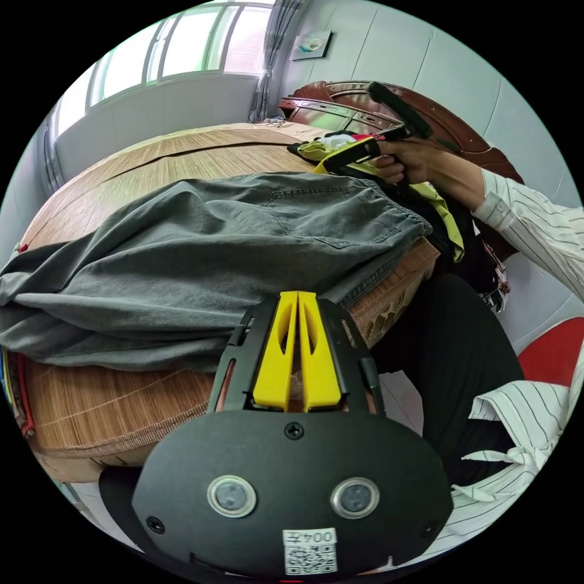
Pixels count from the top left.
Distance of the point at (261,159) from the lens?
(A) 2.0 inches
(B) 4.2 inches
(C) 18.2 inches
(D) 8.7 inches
(C)
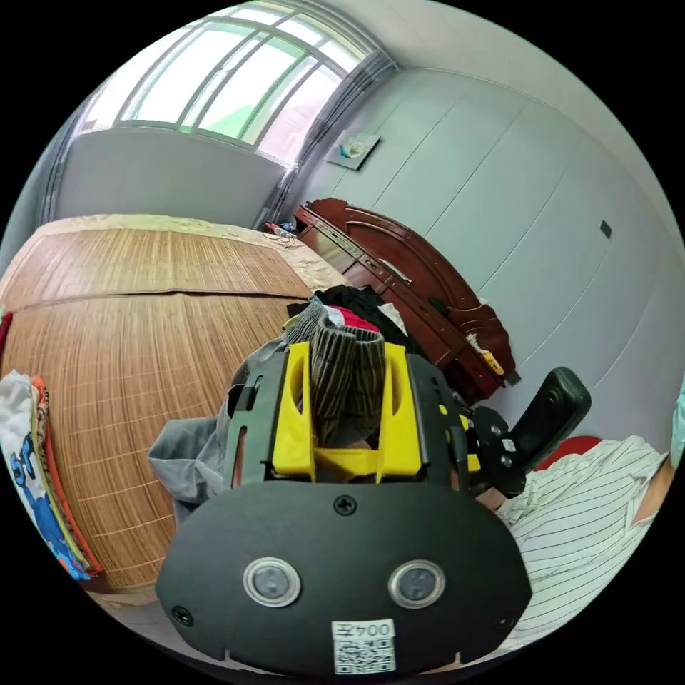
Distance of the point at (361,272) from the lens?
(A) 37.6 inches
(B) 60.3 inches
(B)
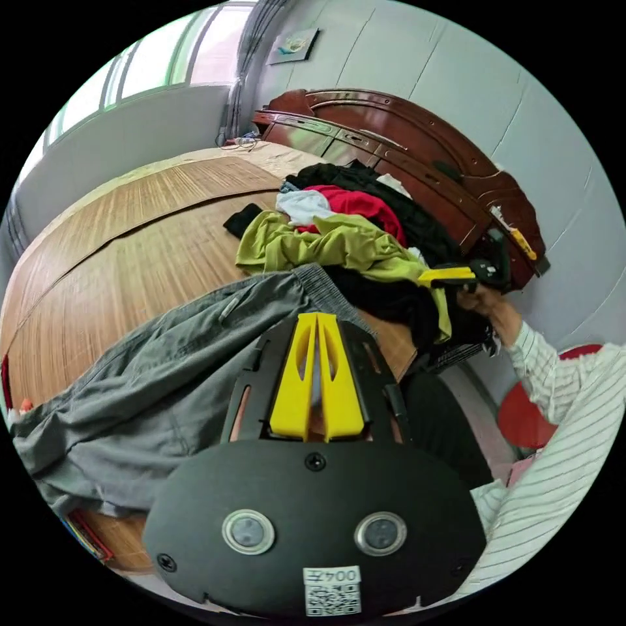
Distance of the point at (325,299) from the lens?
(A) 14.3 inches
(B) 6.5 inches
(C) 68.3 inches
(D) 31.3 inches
(A)
